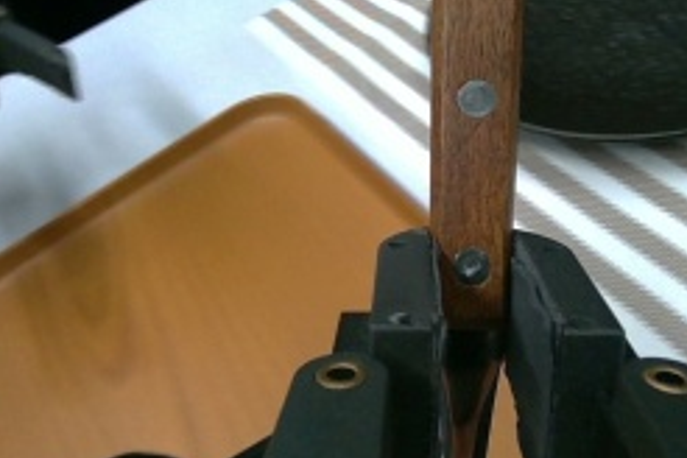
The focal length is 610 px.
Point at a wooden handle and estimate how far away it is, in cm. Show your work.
Pixel: (495, 1)
Endpoints: (435, 111), (518, 113)
Span in pixels = sqrt((518 - 435)^2 + (113 - 111)^2) = 83 px
True span ≈ 1.1 cm
Distance from the camera = focal length * true span / span in pixels = 610 * 1.1 / 83 = 8.1 cm
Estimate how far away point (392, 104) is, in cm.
33.1
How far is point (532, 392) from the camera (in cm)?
7.9
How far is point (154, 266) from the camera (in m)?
0.295
